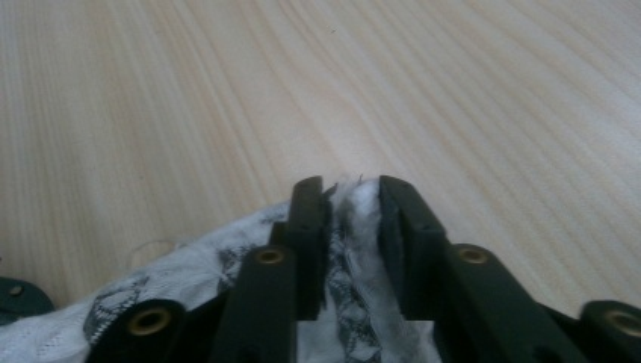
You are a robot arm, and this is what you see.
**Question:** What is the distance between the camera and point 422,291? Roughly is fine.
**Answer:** About 73mm

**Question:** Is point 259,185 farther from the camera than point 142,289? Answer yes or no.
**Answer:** Yes

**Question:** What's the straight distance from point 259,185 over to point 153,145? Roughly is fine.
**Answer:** About 47mm

